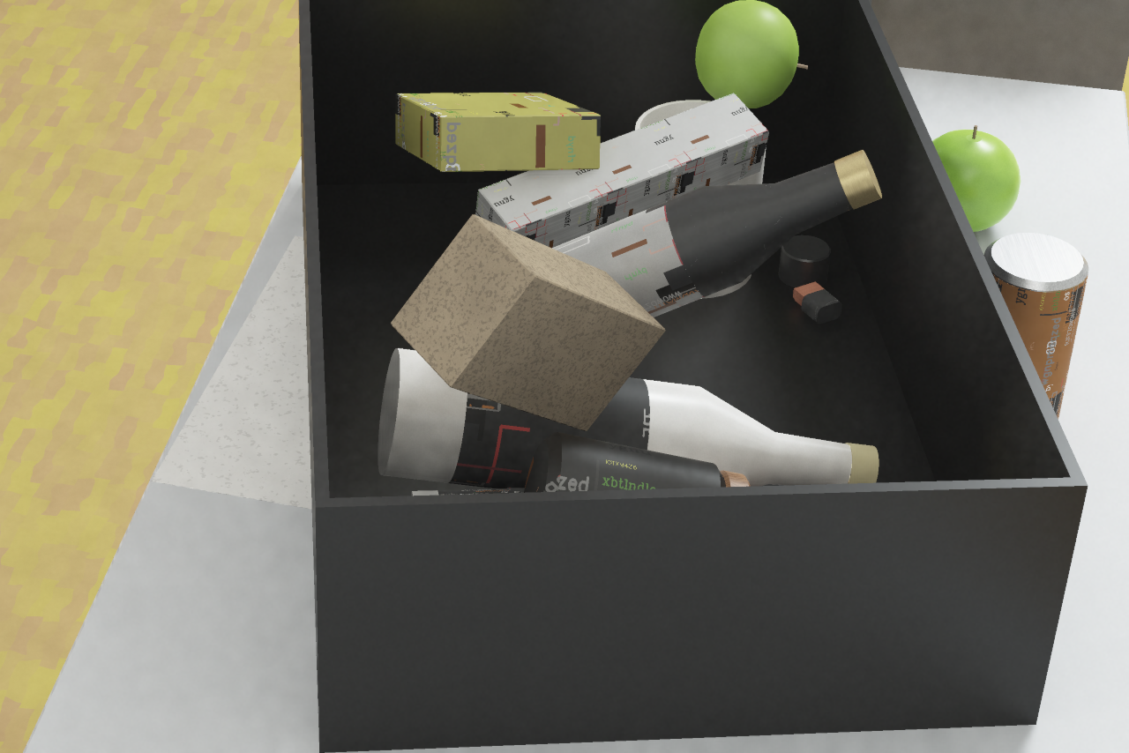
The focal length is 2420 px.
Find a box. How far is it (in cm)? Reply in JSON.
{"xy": [631, 174], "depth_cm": 156.1}
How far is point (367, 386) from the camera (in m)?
1.587
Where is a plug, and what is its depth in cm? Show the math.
Pixel: (818, 302)
Endpoints: (798, 287), (836, 318)
Size in pixels = sqrt((836 - 798)^2 + (318 - 287)^2) = 49 px
Physical size ≈ 3.4 cm
Distance = focal length * physical size / size in pixels = 2420 * 3.4 / 49 = 167.9 cm
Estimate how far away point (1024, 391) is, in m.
1.341
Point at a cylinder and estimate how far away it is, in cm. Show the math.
Pixel: (804, 261)
Endpoints: (780, 259), (829, 265)
Size in pixels = sqrt((829 - 780)^2 + (265 - 259)^2) = 49 px
Physical size ≈ 3.5 cm
Distance = focal length * physical size / size in pixels = 2420 * 3.5 / 49 = 172.9 cm
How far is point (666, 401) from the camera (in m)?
1.440
